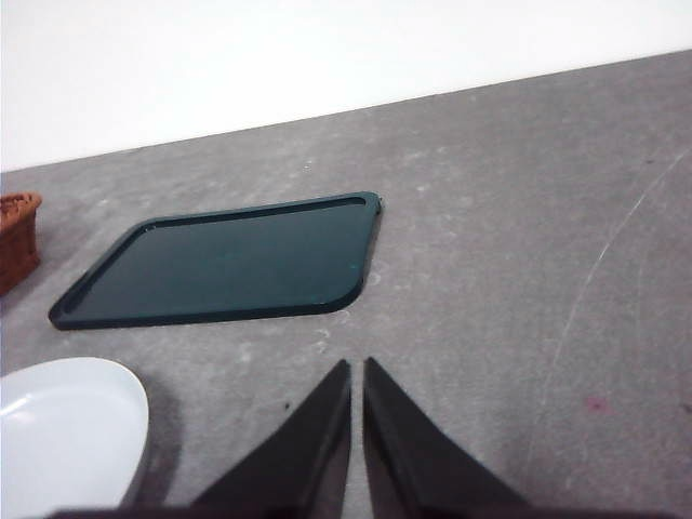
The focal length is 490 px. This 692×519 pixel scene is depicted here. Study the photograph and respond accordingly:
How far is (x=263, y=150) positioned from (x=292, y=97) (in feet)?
0.382

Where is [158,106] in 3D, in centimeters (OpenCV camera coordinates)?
(-30.1, -23.3, 75.3)

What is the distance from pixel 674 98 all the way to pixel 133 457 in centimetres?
56.3

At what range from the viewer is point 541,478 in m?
0.209

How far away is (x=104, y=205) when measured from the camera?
61.1 centimetres

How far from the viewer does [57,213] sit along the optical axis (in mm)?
627

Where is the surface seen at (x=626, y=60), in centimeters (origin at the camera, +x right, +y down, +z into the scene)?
(34.2, -25.0, 61.6)

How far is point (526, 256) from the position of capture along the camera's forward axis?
0.336 m

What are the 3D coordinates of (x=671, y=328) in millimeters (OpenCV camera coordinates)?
(167, 37, 258)

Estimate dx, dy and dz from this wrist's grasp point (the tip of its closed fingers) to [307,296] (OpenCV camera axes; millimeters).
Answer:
(-35, -2, 224)

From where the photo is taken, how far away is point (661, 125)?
17.66 inches

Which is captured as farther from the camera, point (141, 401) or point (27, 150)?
point (27, 150)

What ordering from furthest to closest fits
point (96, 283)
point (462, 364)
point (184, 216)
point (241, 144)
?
point (241, 144), point (184, 216), point (96, 283), point (462, 364)

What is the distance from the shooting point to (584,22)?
603 mm

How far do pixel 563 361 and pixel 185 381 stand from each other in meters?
0.225

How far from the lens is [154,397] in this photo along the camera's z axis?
1.002ft

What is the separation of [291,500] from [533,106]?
0.571m

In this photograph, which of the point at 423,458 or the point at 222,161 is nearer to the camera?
the point at 423,458

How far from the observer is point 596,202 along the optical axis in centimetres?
37.0

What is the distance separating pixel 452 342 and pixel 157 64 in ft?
2.114

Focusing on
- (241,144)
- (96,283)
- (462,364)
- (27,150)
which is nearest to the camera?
(462,364)

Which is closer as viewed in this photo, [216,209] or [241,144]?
[216,209]

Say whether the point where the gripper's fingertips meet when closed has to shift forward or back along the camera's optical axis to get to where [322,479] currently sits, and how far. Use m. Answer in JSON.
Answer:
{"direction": "back", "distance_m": 0.044}

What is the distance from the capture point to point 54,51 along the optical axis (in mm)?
728

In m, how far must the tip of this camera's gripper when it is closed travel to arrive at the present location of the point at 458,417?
0.139

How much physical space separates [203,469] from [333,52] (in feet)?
1.880

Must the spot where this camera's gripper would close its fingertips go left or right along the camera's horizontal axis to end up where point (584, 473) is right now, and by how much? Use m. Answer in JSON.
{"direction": "right", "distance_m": 0.096}
